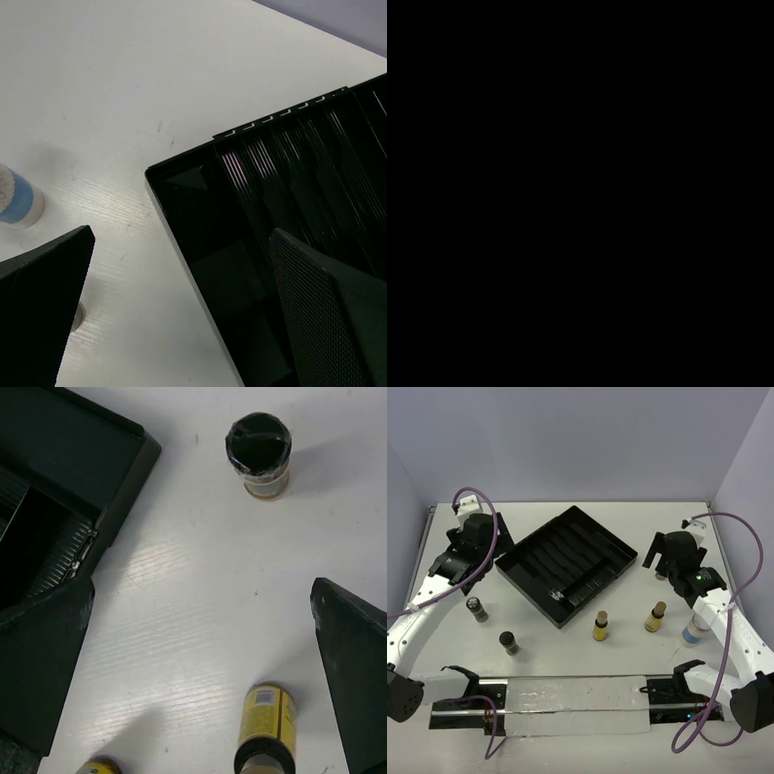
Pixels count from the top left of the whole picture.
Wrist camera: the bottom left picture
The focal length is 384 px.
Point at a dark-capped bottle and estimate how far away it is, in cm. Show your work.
Location: (260, 454)
Edge pixels: (227, 455), (290, 455)
Apparent span = 290 - 227 = 63 px
Physical span ≈ 4.0 cm
Depth = focal length · physical span / apparent span = 384 · 4.0 / 63 = 24.4 cm
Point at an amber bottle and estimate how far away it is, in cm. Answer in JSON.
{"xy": [267, 730], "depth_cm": 23.9}
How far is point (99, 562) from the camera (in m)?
0.364
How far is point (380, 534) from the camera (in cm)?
32.3
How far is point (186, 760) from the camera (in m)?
0.338
